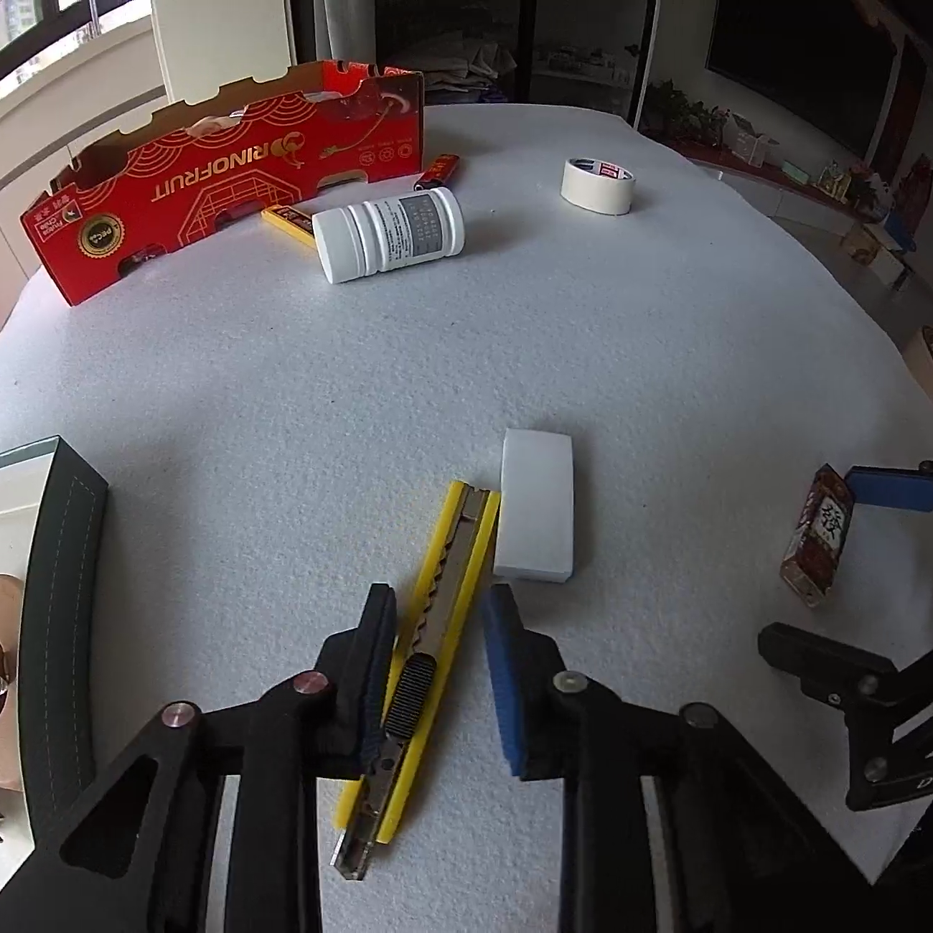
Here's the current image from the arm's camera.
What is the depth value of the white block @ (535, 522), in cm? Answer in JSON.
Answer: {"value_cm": 13.1}
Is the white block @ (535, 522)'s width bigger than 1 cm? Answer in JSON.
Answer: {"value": true}
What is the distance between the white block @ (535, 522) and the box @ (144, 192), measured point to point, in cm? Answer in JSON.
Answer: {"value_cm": 30.3}
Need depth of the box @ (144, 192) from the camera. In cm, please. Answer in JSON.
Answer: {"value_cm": 18.8}
